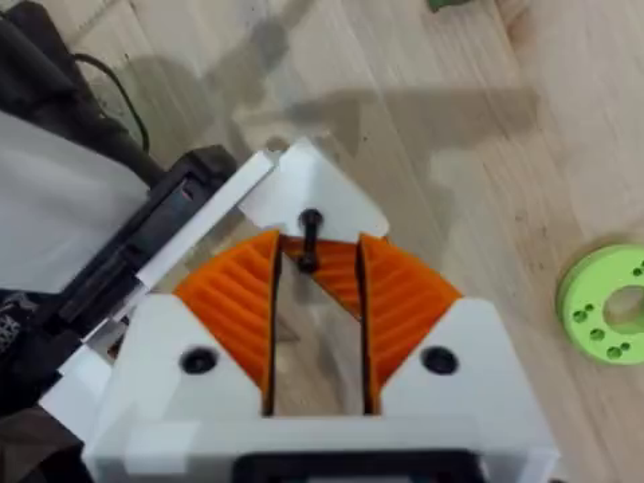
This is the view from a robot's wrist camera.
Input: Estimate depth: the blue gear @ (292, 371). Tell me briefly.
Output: I don't see a blue gear.
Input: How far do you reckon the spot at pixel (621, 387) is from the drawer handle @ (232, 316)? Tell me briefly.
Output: There isn't a drawer handle in this view.
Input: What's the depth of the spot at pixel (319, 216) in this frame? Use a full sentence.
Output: The distance from the camera to the spot at pixel (319, 216) comes out to 7.8 in.
